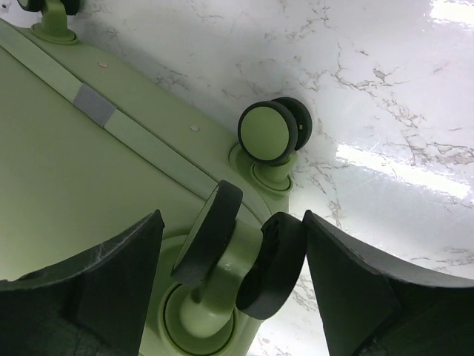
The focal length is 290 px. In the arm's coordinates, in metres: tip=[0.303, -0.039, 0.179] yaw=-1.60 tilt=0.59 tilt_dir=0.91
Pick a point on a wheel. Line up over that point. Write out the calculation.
Wheel: pixel (255, 259)
Going straight down, the gripper lands at: (231, 219)
Error right in the image ≈ 0.019 m
Error up in the image ≈ -0.009 m
Image right, in the arm's axes = (cos(yaw), sin(yaw)) = (cos(-1.60), sin(-1.60)) = (-0.029, -1.000)
Image up, in the arm's axes = (-sin(yaw), cos(yaw)) = (1.000, -0.029)
Move = error right × image right + error up × image up = 0.019 × (-0.029, -1.000) + (-0.009) × (1.000, -0.029) = (-0.010, -0.019) m
Target = tip + move = (0.303, -0.039) + (-0.010, -0.019) = (0.293, -0.058) m
Distance to move = √((-0.010)² + (-0.019)²) = 0.021 m
Lined up before moving (within 0.02 m)? 0.021 ≥ 0.02, so no
